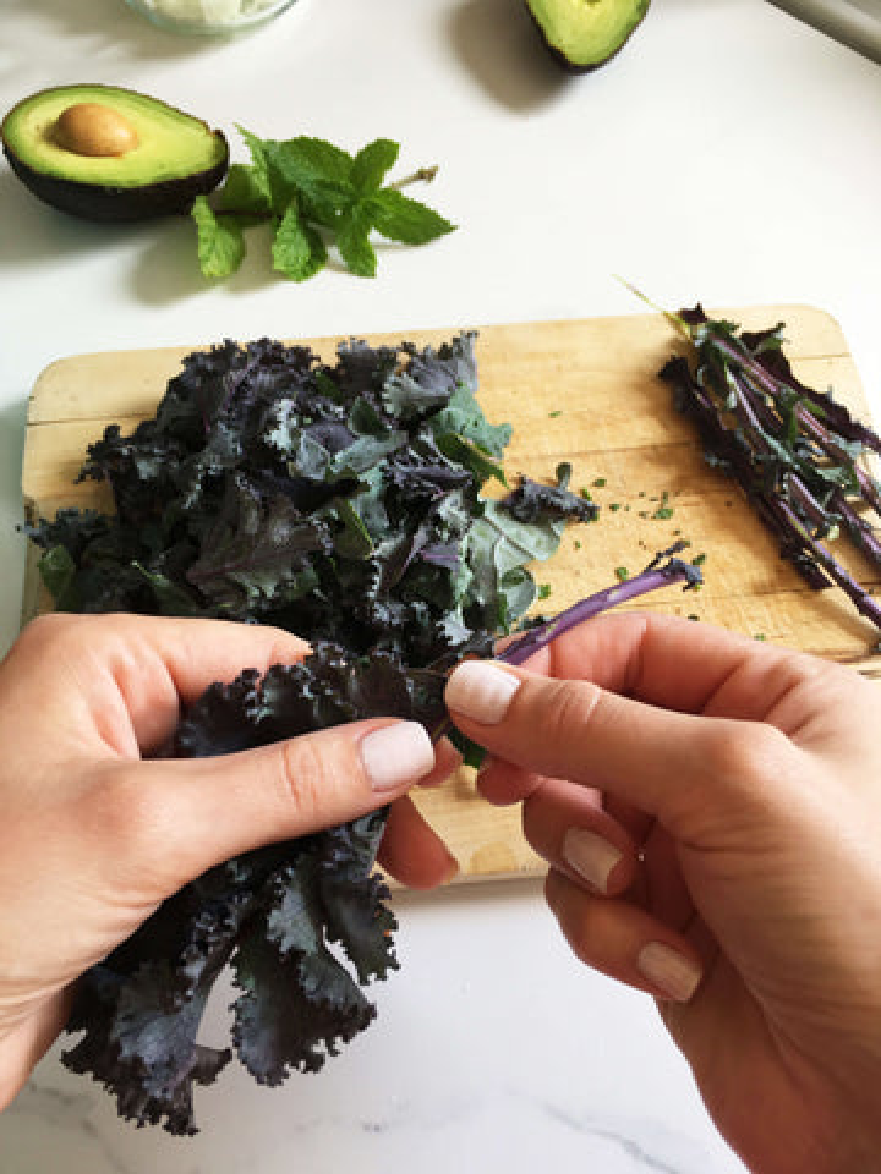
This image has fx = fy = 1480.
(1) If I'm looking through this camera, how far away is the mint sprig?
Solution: 62.0 cm
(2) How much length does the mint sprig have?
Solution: 10.7 cm
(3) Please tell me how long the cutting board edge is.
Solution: 33.1 cm
